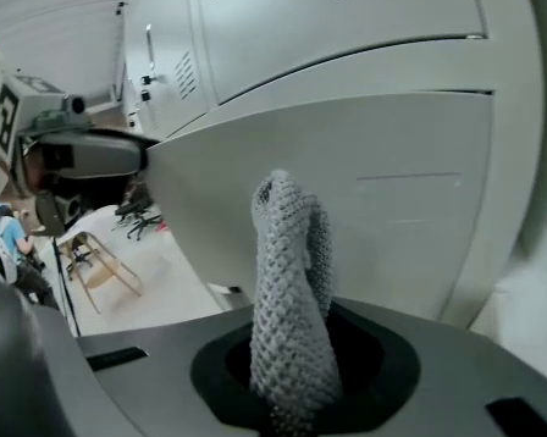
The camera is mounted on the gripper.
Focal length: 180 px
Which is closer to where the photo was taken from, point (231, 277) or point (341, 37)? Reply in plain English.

Of point (231, 277) and point (341, 37), nearest the camera position is point (341, 37).

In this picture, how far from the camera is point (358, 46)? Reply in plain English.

Point (358, 46) lies at roughly 3.3 inches from the camera.

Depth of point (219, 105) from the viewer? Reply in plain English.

Point (219, 105) lies at roughly 8.5 inches from the camera.

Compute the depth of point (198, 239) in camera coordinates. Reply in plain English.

The distance from the camera to point (198, 239) is 6.7 inches.

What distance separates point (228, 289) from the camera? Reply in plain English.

Point (228, 289) appears at a camera distance of 7.8 inches.

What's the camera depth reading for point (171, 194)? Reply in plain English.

The image puts point (171, 194) at a depth of 6.0 inches.

